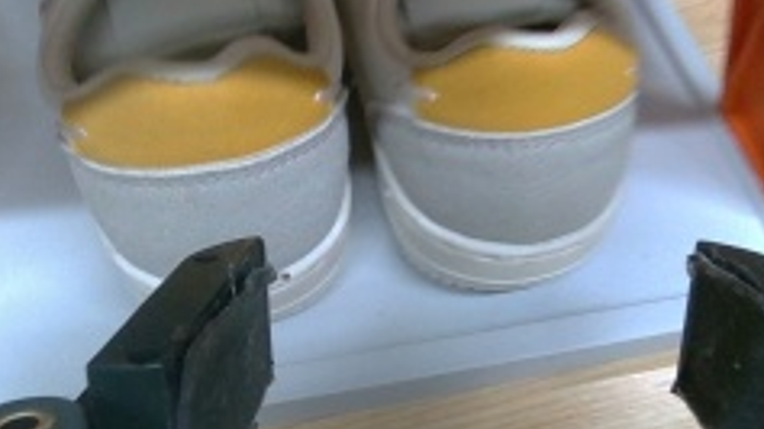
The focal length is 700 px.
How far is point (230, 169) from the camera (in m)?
0.128
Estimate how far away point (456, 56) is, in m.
0.136
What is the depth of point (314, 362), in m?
0.164
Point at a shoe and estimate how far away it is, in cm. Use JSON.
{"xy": [188, 79], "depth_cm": 11.8}
